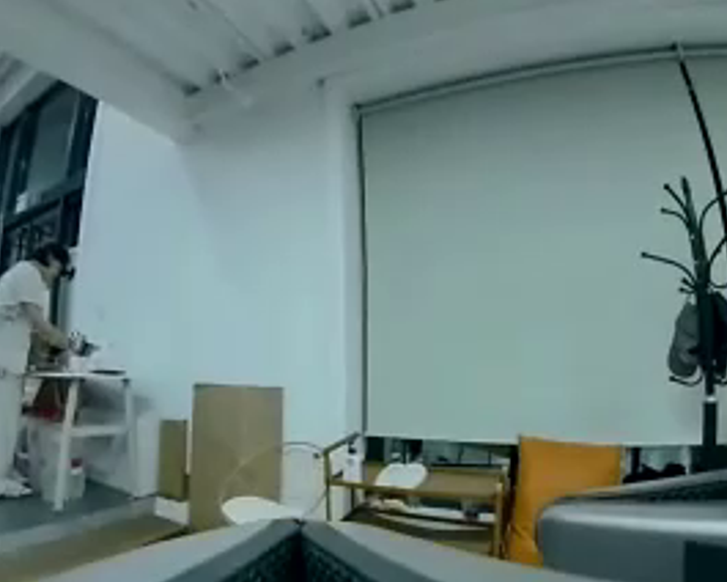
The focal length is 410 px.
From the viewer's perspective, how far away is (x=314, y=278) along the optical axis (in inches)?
82.72

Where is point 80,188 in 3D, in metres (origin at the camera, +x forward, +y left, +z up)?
(3.485, 2.747, 1.072)

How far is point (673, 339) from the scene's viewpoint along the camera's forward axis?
141.7cm

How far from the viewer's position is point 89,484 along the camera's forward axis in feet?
7.042

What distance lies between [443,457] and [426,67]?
79.50 inches

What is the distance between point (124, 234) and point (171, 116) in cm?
94.0

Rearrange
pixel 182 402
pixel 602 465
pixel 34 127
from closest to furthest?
pixel 602 465
pixel 182 402
pixel 34 127

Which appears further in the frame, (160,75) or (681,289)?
(160,75)

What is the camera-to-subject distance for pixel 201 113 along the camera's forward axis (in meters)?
2.495

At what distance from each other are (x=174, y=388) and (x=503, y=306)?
193.4cm

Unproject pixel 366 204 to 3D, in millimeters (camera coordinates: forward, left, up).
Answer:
(2296, -20, 480)

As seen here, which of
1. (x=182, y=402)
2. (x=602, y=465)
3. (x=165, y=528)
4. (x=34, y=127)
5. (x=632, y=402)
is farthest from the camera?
(x=34, y=127)

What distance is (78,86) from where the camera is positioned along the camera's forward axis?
6.262 feet

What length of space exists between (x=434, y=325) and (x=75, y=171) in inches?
153.02

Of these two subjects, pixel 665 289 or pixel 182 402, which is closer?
pixel 665 289

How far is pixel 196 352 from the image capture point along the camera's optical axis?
231.6 centimetres

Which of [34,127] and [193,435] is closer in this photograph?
[193,435]

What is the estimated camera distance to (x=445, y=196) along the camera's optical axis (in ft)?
7.004

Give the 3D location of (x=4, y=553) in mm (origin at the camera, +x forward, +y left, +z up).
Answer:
(1228, 1581, -1179)

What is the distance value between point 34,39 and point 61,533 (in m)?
2.523

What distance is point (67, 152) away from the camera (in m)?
3.628

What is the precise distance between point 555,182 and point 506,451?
1.282m

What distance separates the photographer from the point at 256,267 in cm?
224.7
